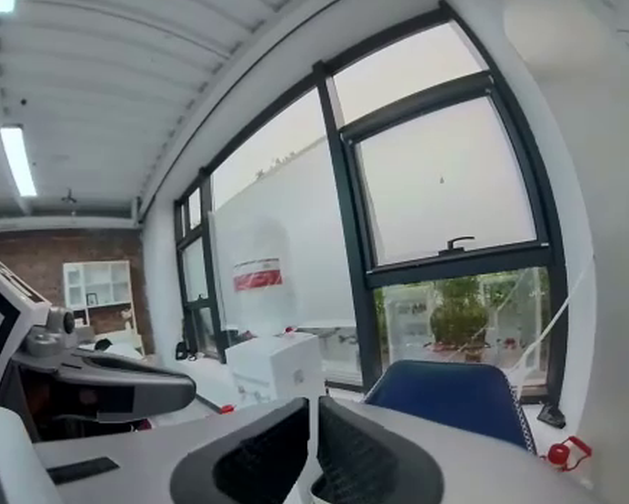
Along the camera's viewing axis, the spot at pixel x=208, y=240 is 2.4 m out.
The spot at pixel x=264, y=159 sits 1.9 m from the camera.
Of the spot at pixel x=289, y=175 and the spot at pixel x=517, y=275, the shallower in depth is the spot at pixel x=517, y=275.
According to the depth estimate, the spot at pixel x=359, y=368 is 1.3 m from the camera.
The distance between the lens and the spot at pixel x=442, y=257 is 1.0 m.
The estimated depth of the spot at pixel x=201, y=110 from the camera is 1.8 m.
